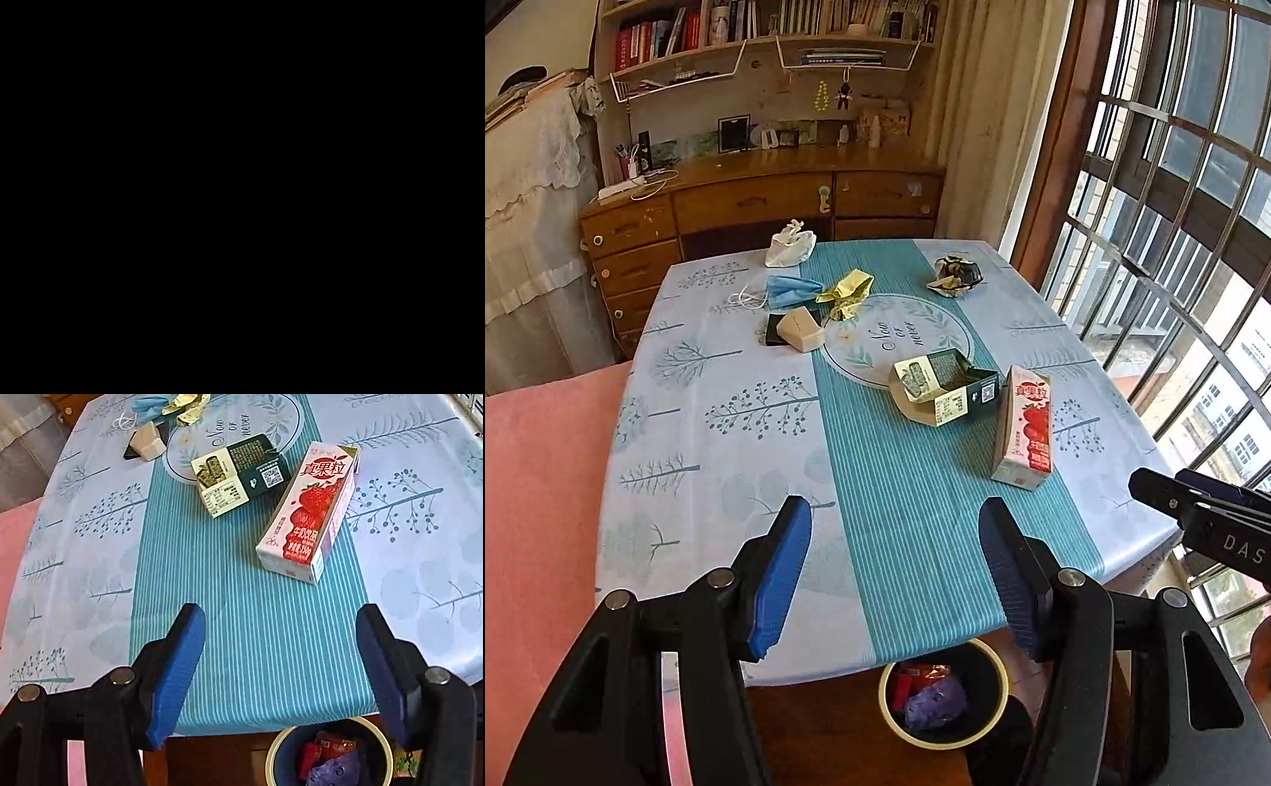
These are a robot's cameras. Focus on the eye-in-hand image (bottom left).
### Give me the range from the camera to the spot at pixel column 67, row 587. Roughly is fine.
Roughly 39 centimetres

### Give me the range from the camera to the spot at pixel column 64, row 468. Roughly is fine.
Roughly 54 centimetres

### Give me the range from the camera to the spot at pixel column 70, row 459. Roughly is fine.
Roughly 54 centimetres

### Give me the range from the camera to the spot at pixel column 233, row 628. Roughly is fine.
Roughly 30 centimetres

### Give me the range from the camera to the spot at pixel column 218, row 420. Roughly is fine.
Roughly 44 centimetres

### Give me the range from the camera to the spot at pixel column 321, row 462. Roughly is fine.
Roughly 30 centimetres

